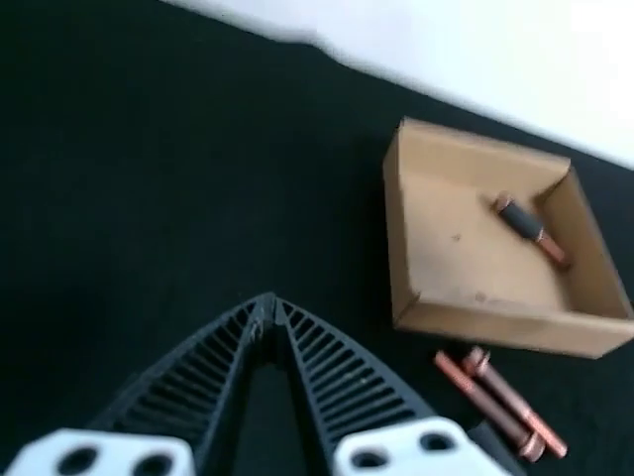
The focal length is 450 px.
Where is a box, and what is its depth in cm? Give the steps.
Position in the image: (470, 282)
Opposite edges: (386, 221), (609, 256)
Size in the image = √((609 - 386)² + (256 - 221)²) = 226 px
Actual size ≈ 14.5 cm
Depth = focal length × actual size / size in the image = 450 × 14.5 / 226 = 28.9 cm
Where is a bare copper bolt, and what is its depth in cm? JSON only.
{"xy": [476, 366], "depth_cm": 26.5}
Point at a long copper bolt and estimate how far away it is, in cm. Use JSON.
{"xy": [529, 441], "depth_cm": 24.7}
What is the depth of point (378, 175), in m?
0.340
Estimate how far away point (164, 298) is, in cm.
24.1
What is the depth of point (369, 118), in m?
0.377
